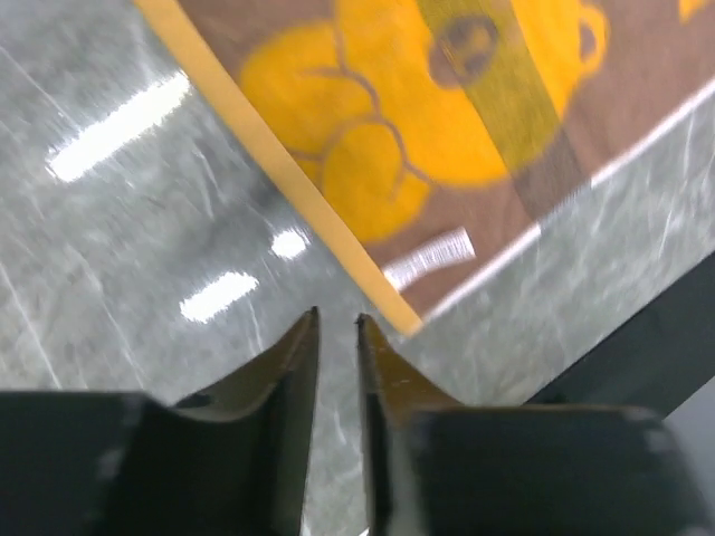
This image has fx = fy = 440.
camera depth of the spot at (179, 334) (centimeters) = 24.2
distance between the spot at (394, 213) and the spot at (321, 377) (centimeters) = 11.3
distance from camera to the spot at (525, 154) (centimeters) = 27.4
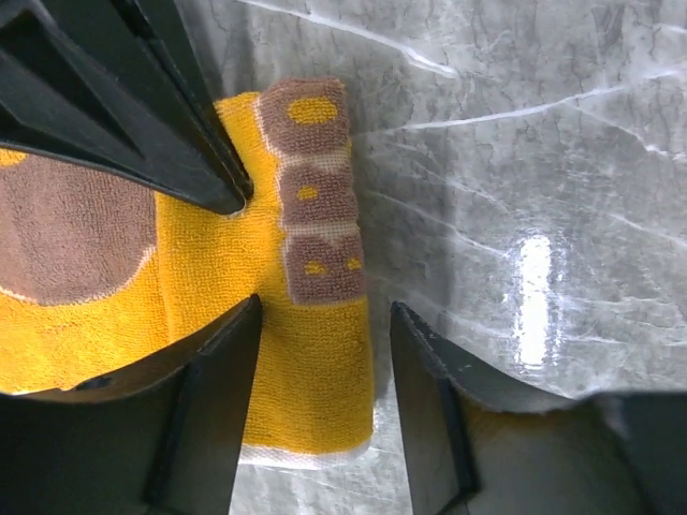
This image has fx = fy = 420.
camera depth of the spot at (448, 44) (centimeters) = 14.6
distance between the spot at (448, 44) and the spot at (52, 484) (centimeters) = 15.7
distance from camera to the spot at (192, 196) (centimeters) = 14.4
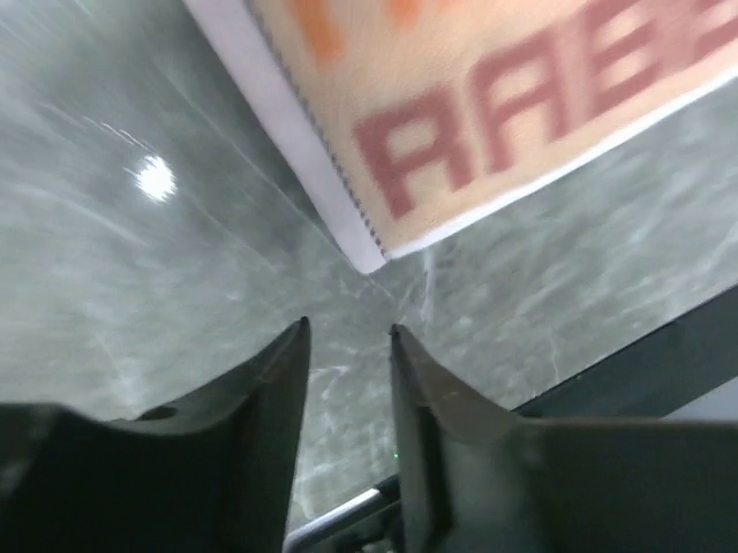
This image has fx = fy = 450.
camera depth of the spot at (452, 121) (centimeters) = 15.8
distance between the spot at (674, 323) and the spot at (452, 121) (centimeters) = 22.6
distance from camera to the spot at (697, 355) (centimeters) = 31.5
